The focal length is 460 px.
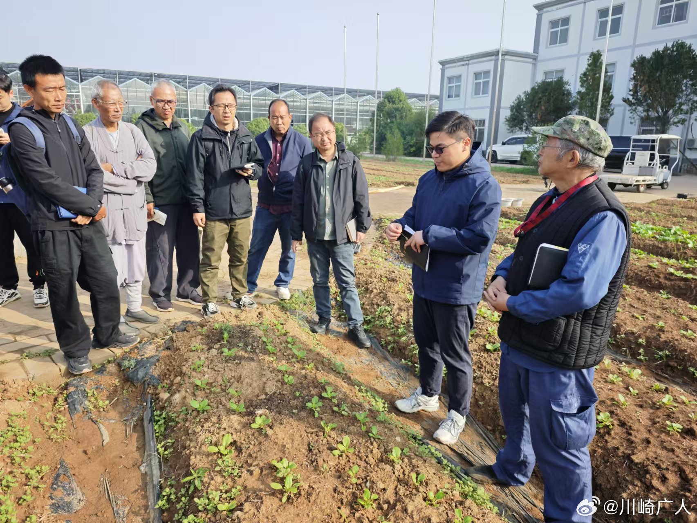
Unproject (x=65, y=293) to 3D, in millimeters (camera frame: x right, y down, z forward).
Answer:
(-1991, 224, 3272)

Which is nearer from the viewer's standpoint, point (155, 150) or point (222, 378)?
point (222, 378)

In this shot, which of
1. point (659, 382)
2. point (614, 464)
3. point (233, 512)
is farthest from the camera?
point (659, 382)

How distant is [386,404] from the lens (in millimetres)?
3416

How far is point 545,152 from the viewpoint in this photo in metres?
2.17

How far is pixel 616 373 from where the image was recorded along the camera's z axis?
12.6 feet

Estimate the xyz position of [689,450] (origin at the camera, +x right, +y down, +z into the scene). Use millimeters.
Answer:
(2059, 1141, 2806)

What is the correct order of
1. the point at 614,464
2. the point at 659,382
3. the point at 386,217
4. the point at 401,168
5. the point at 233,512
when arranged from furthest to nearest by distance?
the point at 401,168, the point at 386,217, the point at 659,382, the point at 614,464, the point at 233,512

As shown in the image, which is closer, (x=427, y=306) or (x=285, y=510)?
(x=285, y=510)

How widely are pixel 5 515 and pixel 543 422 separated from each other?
2646mm

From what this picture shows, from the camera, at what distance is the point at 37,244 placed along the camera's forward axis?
3.21m

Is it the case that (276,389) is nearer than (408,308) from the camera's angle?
Yes

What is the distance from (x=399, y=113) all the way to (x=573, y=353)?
3729 centimetres

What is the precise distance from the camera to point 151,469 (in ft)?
8.72

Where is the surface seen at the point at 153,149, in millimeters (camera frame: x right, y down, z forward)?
(-1814, -1039, 4325)

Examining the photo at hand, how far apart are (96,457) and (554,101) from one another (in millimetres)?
28237

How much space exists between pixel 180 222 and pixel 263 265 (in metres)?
1.82

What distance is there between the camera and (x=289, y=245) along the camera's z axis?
510cm

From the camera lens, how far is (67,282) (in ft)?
10.7

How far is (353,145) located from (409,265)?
2019 centimetres

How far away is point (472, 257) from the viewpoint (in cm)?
281

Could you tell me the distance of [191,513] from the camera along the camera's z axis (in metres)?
2.29

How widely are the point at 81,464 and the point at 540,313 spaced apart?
8.92 ft
